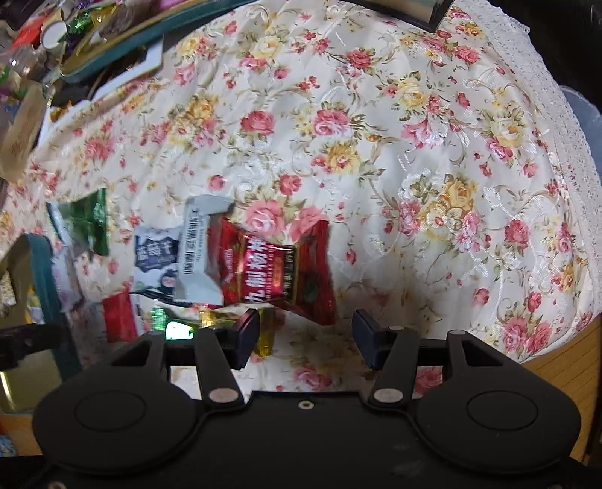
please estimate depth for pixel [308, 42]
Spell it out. Twenty centimetres
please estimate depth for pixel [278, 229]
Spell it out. Nineteen centimetres
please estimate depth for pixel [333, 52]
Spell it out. Twenty centimetres
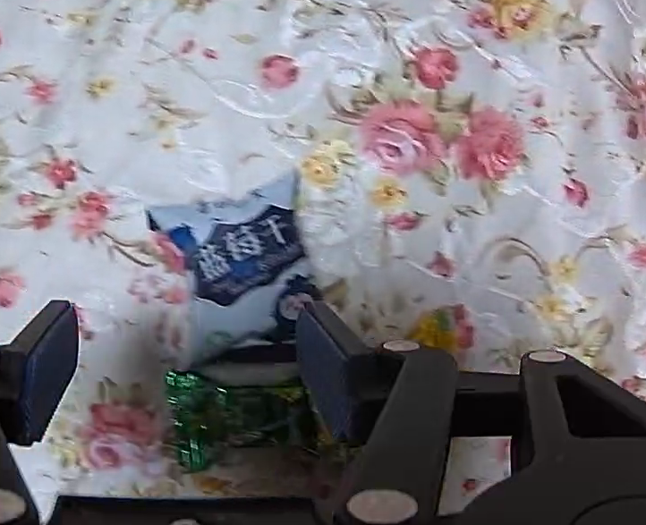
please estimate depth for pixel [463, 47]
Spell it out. Twenty-three centimetres
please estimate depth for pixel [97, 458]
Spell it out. Twenty-one centimetres
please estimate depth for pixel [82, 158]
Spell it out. Twenty-two centimetres
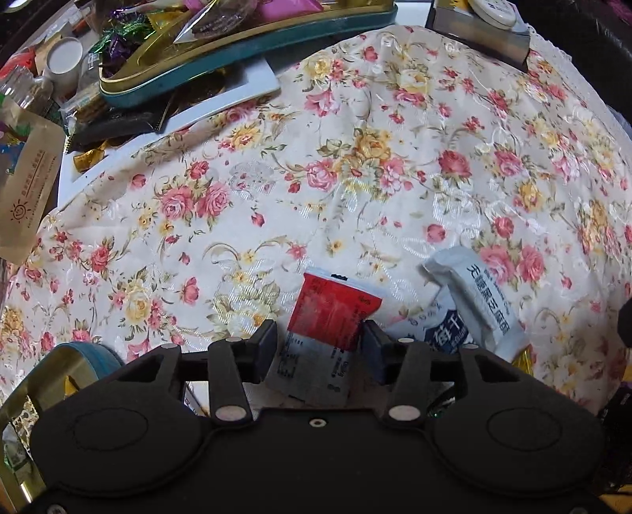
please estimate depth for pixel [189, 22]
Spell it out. Fourteen centimetres
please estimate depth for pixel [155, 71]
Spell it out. Sixteen centimetres
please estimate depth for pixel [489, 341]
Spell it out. Fourteen centimetres
